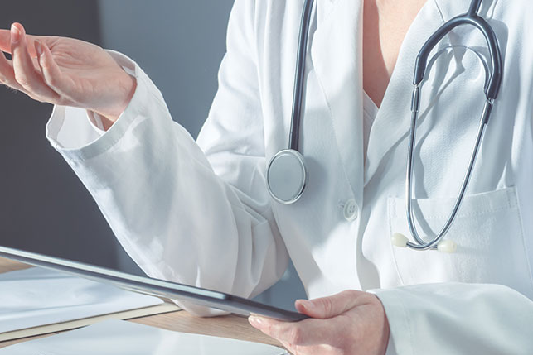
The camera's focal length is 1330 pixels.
The distance from the camera to the lab coat cuff at (86, 132) is 126 cm.
Of the two, the digital tablet at (150, 285) and pixel (419, 53), the one nearest the camera is the digital tablet at (150, 285).
In the depth comparison of pixel (295, 338) and pixel (329, 157), the closer one is pixel (295, 338).
From where the picture was taken, pixel (351, 50) is about 129 cm away.
A straight line from the lab coat cuff at (86, 132) to the digital tablet at (150, 285) would be 34 cm long.
